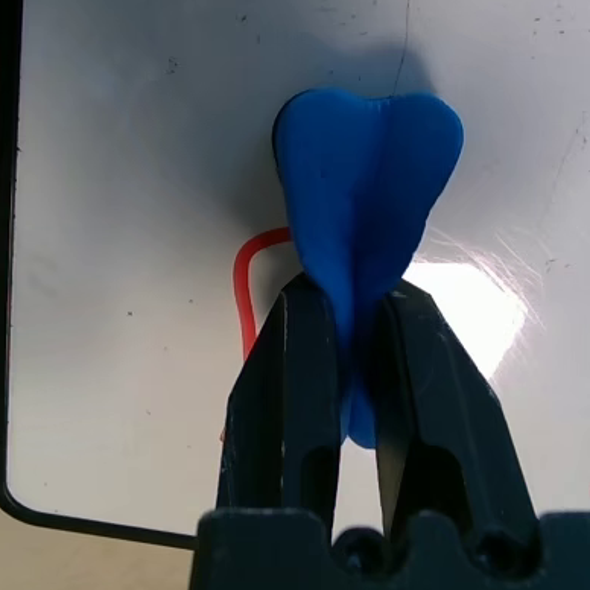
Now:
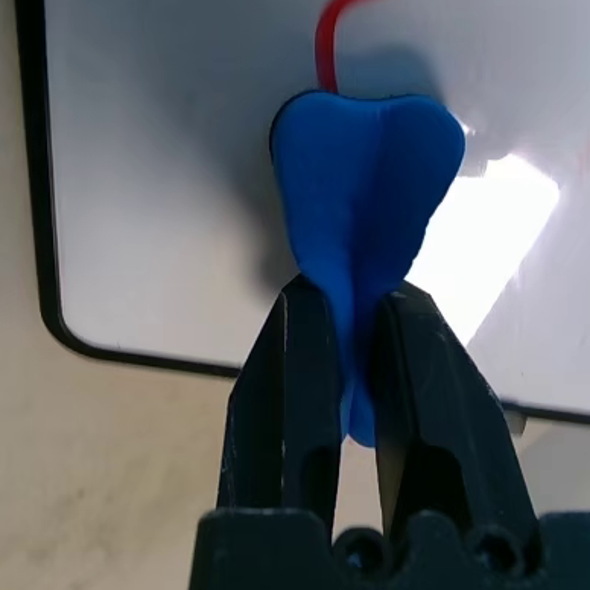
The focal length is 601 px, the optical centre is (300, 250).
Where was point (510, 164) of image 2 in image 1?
hidden
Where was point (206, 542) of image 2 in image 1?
on the gripper
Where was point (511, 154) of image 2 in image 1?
hidden
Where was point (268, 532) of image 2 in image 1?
on the gripper
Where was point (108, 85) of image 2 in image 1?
[62, 296]
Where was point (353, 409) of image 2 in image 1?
on the gripper
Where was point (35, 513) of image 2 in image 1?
out of view
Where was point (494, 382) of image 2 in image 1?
hidden
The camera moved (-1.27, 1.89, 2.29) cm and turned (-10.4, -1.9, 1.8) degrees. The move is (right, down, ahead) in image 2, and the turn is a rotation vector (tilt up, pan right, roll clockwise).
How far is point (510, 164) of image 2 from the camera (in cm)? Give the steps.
Match in image 1: hidden, so can't triangulate
Depth by eye ≈ 12.3 cm
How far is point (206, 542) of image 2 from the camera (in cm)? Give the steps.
Match in image 1: it moves with the camera, so can't triangulate
Depth by eye ≈ 6.1 cm
